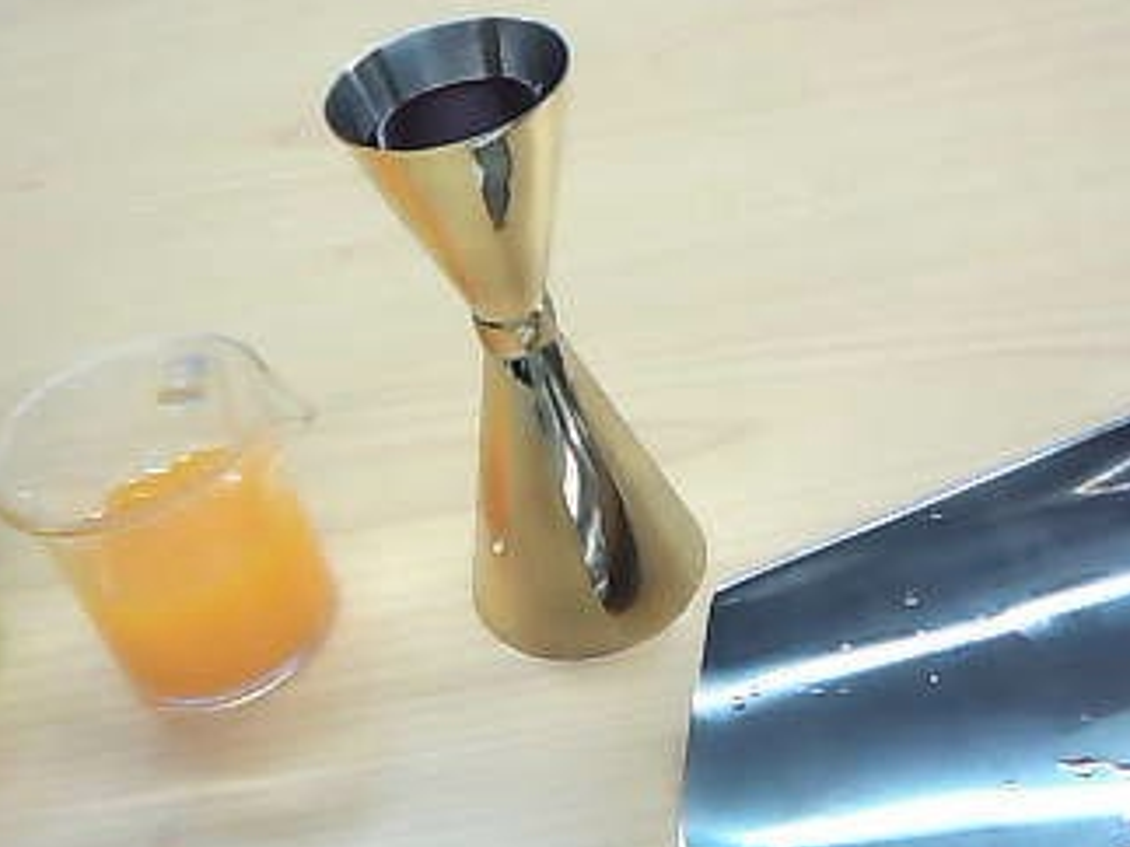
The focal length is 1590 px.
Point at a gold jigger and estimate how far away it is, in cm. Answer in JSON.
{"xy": [585, 544], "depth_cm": 32.4}
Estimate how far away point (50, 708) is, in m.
0.356
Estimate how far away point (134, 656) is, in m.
0.337
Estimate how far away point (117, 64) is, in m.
0.612
